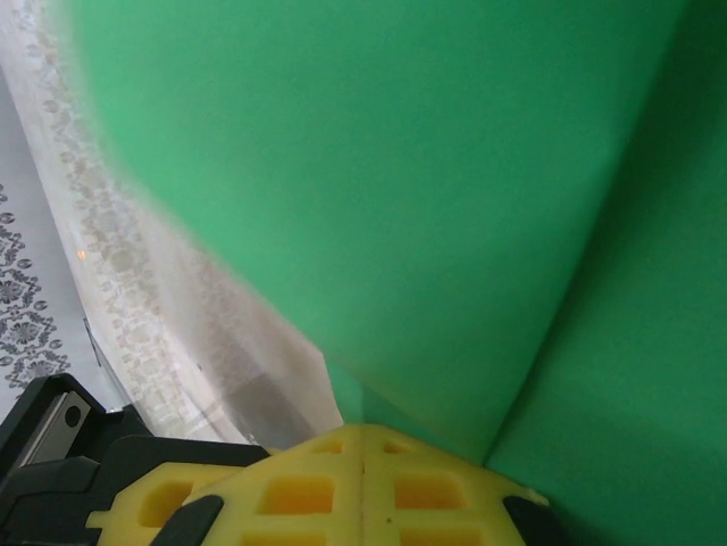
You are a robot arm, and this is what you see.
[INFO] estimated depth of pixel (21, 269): 54 centimeters
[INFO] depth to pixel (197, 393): 21 centimeters
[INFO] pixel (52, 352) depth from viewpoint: 59 centimeters
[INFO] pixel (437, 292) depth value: 7 centimeters
